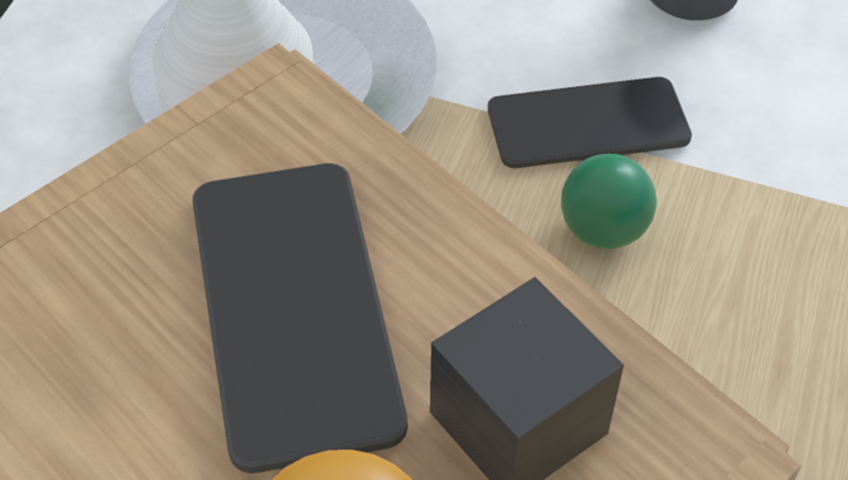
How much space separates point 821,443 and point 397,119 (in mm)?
382

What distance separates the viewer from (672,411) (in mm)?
523

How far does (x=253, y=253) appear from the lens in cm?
55.9

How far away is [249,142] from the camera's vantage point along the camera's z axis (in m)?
0.61

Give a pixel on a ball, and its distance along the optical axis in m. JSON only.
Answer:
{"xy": [608, 201], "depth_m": 0.897}

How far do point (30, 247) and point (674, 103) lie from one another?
589mm

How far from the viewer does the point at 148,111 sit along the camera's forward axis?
1.00m

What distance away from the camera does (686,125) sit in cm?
100.9

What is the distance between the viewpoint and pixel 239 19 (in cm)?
68.8

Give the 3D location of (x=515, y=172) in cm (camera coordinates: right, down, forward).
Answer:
(6.8, -5.0, 99.0)

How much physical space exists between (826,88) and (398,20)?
342mm

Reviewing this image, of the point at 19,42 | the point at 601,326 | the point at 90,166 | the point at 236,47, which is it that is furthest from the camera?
the point at 19,42

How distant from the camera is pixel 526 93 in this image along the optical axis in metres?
1.03

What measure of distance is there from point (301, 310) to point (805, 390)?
0.45m

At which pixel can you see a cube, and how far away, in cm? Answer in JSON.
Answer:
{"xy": [523, 385], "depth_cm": 47.2}

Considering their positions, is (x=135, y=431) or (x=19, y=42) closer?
(x=135, y=431)

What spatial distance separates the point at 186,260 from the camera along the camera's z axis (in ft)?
1.86

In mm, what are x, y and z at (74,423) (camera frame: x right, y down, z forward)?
(-136, 71, 518)

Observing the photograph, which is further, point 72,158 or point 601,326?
point 72,158
